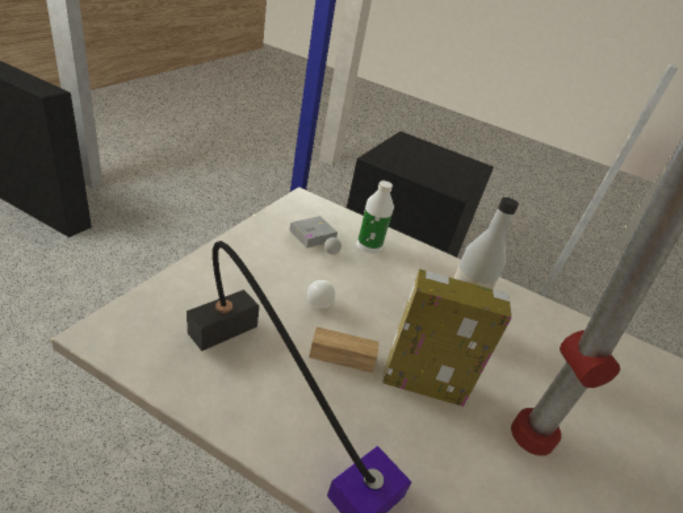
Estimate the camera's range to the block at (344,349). Approximately 82.1 cm
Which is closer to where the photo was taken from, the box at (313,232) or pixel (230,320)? Pixel (230,320)
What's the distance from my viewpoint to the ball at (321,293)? Approximately 91.8 cm
